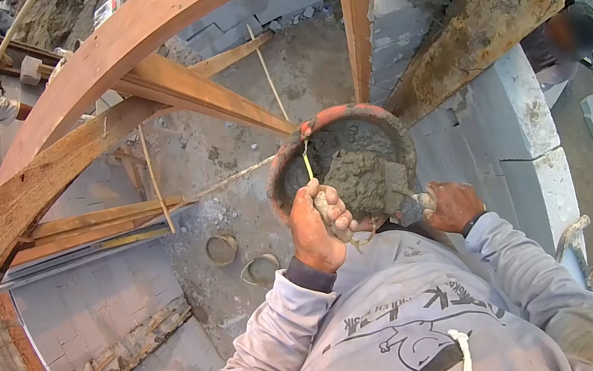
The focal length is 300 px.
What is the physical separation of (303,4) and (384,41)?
1.777 m

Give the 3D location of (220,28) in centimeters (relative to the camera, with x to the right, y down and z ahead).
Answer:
(-60.8, -115.1, 194.9)

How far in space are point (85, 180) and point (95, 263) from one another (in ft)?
2.027

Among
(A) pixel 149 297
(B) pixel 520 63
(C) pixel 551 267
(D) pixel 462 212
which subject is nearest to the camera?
(C) pixel 551 267

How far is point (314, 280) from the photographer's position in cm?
34.7

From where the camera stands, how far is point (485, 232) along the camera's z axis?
0.367 metres

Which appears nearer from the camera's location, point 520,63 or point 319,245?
point 319,245

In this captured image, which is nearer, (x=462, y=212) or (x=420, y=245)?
(x=462, y=212)

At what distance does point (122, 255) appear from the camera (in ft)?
6.821

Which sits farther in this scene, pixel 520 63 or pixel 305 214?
pixel 520 63

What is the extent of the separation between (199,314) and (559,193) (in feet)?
9.429

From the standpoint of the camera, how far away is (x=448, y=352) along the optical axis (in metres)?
0.190

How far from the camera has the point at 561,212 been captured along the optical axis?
0.474m

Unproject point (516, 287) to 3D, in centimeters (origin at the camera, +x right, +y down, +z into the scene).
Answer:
(29.2, 14.2, 30.2)

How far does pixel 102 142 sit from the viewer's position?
1.277 ft

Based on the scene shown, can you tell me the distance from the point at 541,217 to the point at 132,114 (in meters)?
0.893

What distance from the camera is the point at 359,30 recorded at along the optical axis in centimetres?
58.9

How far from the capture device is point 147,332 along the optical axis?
1.981 metres

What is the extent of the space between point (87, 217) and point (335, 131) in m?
1.418

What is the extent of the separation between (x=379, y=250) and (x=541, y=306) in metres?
0.293

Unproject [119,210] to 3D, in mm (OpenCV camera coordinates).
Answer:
(-1139, 152, 1645)

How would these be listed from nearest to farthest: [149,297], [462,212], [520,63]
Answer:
[462,212], [520,63], [149,297]

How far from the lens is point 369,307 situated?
0.332 m
